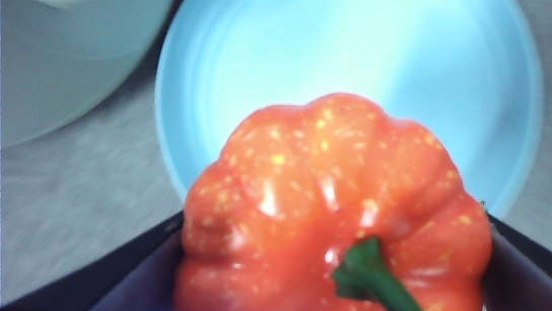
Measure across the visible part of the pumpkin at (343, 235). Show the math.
Physical span ~ 6.9 cm
Opposite edges: (183, 235), (490, 235)
Apparent span = 490 - 183 = 307 px
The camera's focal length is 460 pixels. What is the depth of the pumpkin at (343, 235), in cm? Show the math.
Distance = focal length * physical span / apparent span = 460 * 6.9 / 307 = 10.3 cm
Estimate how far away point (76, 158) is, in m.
0.28
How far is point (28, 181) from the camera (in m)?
0.28
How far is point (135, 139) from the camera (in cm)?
27.8
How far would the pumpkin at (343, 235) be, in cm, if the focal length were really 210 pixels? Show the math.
Distance = focal length * physical span / apparent span = 210 * 6.9 / 307 = 4.7 cm
